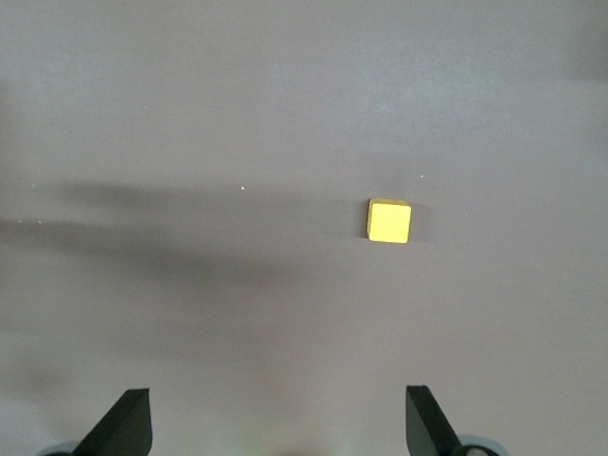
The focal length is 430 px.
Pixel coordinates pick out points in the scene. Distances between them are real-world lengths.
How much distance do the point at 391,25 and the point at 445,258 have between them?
0.317 m

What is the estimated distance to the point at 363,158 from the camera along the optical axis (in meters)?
0.589

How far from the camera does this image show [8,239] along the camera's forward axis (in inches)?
26.03

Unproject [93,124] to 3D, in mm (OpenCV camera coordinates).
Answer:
(-296, -145, 611)

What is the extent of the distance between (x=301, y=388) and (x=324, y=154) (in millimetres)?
361

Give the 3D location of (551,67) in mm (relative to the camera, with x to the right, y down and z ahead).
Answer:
(312, -202, 544)

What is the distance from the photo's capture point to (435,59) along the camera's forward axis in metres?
0.555

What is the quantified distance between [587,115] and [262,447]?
0.681m

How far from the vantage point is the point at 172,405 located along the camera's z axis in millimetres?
698

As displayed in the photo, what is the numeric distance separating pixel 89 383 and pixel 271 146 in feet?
1.615

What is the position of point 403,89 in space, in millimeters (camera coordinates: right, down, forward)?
(130, -181, 565)

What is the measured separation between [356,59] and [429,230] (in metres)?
0.248

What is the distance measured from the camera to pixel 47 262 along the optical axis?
664 mm

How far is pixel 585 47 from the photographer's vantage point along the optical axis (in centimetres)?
53.6

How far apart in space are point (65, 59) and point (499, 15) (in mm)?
574

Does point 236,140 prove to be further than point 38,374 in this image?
No

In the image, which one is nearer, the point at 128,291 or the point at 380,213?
the point at 380,213

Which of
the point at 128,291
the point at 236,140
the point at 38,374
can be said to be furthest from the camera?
the point at 38,374

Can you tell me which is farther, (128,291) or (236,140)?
(128,291)

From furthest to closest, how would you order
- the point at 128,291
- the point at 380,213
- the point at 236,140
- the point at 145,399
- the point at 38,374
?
1. the point at 38,374
2. the point at 128,291
3. the point at 236,140
4. the point at 380,213
5. the point at 145,399

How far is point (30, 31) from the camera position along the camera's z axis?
0.591 meters

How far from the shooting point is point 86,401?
712 mm

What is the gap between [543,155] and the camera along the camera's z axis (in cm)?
56.7
